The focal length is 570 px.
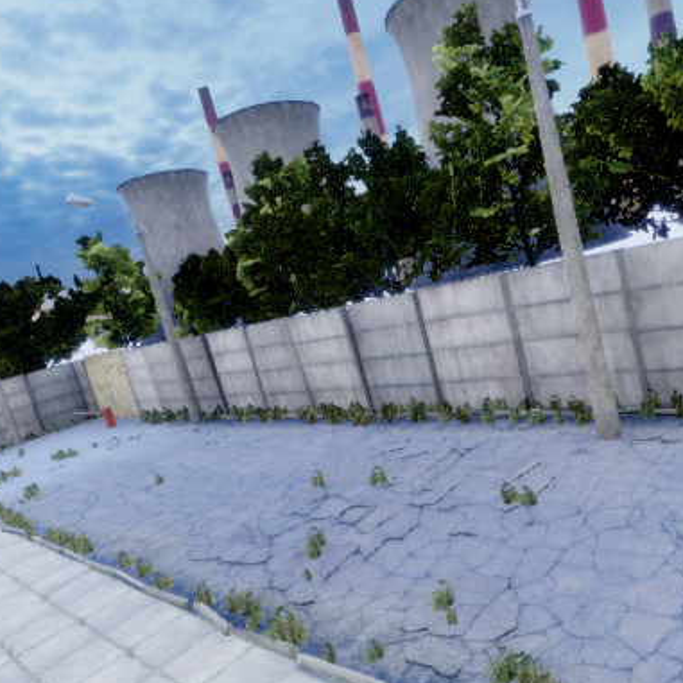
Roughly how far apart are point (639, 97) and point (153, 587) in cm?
1504

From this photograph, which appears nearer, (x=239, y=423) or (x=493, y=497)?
(x=493, y=497)

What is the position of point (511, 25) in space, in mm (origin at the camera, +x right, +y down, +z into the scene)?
(5081, -9313, 16557)

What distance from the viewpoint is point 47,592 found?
1214 cm

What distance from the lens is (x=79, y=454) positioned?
2665cm

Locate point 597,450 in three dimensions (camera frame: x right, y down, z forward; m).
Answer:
(5.23, 2.21, 11.10)

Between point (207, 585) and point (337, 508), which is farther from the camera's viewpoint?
point (337, 508)

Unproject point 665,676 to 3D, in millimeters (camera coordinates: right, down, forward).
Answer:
(3247, 3346, 5365)

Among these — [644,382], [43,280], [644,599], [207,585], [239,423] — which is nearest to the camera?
[644,599]

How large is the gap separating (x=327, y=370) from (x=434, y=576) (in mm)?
12345

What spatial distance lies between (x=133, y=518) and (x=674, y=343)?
13.8m

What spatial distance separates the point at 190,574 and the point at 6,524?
31.3 feet

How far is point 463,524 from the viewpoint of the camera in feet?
31.5

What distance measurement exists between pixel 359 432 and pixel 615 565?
10.6 m

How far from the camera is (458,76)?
661 inches

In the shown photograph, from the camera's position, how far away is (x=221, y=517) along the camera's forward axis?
44.6 feet

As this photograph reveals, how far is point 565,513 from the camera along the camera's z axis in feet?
29.7

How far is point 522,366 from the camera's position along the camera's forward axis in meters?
14.6

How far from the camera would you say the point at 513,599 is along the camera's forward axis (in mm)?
7191

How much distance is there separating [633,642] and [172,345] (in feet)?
74.5

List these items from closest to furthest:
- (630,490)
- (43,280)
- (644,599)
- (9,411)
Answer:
1. (644,599)
2. (630,490)
3. (9,411)
4. (43,280)

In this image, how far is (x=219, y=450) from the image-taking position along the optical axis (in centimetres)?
2009

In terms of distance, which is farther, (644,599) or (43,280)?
(43,280)
